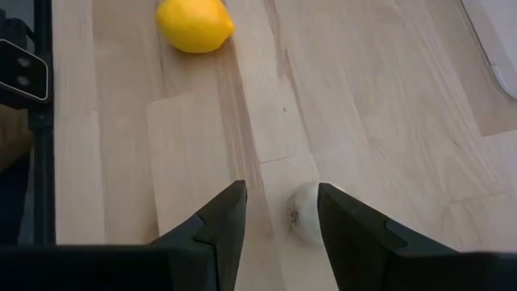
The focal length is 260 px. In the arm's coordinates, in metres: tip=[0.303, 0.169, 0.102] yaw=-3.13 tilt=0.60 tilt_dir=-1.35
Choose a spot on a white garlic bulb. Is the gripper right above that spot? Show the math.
White garlic bulb: at (308, 217)
Where the gripper would land: (291, 199)
Offset right in the picture: about 0.013 m
Offset up in the picture: about -0.015 m
Picture right, in the arm's axes = (cos(yaw), sin(yaw)) = (cos(-3.13), sin(-3.13)) = (-1.000, -0.012)
Picture up, in the arm's axes = (-sin(yaw), cos(yaw)) = (0.012, -1.000)
Move = offset right * picture right + offset up * picture up = 0.013 * (-1.000, -0.012) + (-0.015) * (0.012, -1.000) = (-0.013, 0.015) m
Target = tip + move = (0.303, 0.169) + (-0.013, 0.015) = (0.290, 0.184) m
Length of the move = sqrt((-0.013)^2 + 0.015^2) = 0.01985 m
Lined up (within 0.02 m)? 0.01985 < 0.02, so yes
